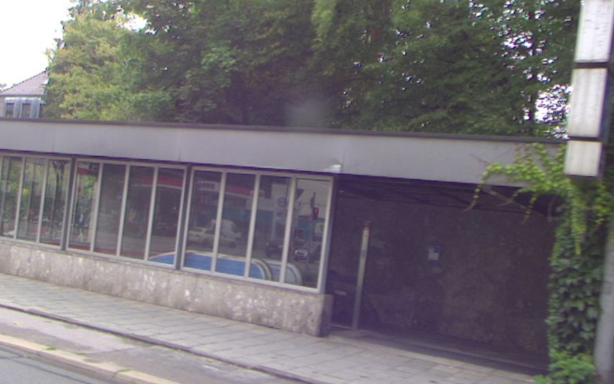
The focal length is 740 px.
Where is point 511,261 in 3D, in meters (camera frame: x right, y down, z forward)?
(3.76, 1.25, 13.94)

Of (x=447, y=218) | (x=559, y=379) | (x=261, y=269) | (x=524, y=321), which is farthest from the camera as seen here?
(x=447, y=218)

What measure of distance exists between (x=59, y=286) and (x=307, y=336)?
537 cm

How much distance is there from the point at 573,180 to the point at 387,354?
11.3 feet

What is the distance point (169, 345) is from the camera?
363 inches

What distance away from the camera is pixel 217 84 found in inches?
599

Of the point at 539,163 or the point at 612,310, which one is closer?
the point at 612,310

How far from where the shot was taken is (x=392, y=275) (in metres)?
15.0

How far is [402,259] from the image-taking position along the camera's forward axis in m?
14.9

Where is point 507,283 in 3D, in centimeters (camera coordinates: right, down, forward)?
(371, 165, 1392)

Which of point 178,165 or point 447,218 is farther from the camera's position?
point 447,218

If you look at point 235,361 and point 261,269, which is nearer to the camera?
point 235,361

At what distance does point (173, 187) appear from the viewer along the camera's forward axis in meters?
17.9

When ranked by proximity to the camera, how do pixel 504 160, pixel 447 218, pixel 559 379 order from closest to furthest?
pixel 559 379 < pixel 504 160 < pixel 447 218

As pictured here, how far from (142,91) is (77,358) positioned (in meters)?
10.3

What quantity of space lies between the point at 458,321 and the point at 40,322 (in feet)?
26.0

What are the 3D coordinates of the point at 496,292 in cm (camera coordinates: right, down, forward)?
(353, 182, 1401)

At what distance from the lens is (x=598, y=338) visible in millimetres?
8867

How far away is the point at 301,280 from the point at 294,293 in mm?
1679

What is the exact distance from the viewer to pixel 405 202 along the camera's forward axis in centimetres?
1510

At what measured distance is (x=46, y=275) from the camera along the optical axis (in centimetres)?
1410

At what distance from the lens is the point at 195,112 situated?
15510mm

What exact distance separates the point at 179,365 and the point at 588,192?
5.11 metres
